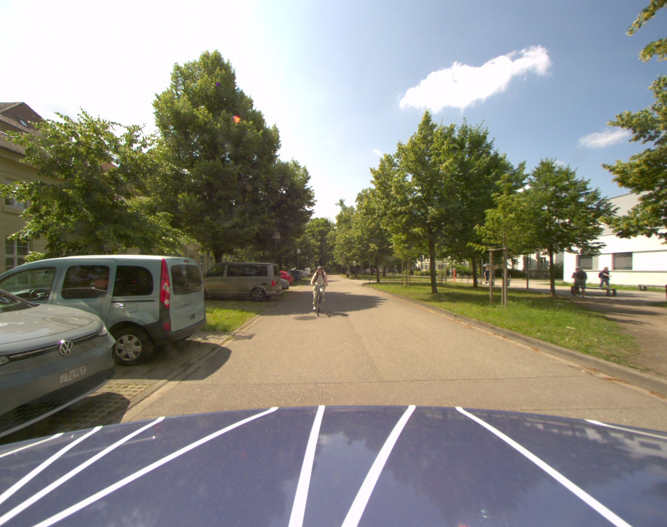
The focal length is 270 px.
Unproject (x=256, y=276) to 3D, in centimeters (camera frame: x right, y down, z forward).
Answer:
(-392, 67, 1321)

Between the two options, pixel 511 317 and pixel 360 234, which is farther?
pixel 360 234

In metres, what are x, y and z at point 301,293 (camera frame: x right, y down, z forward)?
(-2.47, 2.20, 19.43)

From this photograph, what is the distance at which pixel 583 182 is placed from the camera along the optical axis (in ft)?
42.8

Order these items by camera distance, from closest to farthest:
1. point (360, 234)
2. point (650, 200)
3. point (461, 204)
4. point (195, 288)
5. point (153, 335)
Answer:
point (153, 335) < point (195, 288) < point (650, 200) < point (461, 204) < point (360, 234)

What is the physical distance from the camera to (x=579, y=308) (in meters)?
10.4

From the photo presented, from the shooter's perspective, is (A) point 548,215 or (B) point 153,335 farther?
(A) point 548,215

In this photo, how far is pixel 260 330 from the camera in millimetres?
7424

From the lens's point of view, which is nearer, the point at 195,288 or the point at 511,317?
the point at 195,288

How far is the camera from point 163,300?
14.0 ft

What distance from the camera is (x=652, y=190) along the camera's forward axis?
8.99 m

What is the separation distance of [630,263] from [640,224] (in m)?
20.2

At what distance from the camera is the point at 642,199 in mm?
8718

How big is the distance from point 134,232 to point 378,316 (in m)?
7.94

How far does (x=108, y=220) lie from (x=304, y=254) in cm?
3154

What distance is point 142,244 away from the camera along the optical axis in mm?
9006

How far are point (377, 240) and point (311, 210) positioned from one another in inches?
418

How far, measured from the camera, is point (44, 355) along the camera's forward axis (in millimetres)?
2358

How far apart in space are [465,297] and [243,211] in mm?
12596

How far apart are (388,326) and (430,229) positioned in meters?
7.41

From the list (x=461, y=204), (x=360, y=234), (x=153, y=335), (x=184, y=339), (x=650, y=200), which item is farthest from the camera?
(x=360, y=234)

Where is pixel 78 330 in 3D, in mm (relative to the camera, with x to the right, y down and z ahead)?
(-2999, 791, 2969)

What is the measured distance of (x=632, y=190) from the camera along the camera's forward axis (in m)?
9.47
